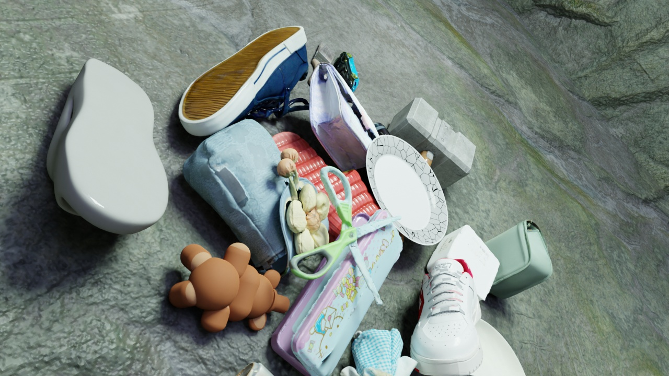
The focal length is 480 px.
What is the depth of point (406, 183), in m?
0.747
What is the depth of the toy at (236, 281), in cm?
51.6
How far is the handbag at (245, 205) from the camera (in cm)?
57.8
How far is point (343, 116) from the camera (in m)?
0.724
